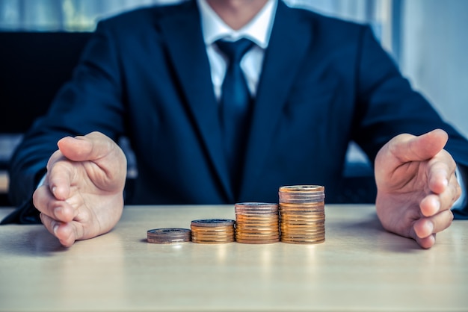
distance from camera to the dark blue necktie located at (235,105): 164.5 cm
